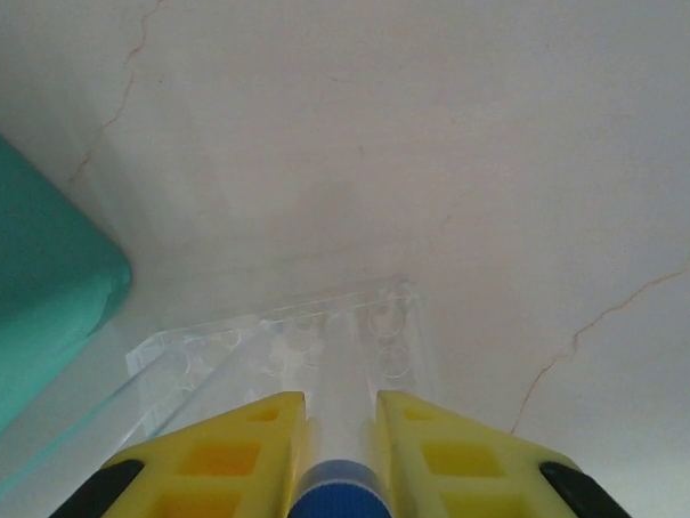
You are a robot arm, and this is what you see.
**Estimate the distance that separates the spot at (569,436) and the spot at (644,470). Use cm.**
Approx. 4.7 cm

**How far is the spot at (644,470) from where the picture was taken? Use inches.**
Approx. 9.7 in

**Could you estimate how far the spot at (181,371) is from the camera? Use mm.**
Approx. 228 mm

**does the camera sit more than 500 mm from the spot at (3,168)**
No

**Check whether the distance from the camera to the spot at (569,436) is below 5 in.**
No

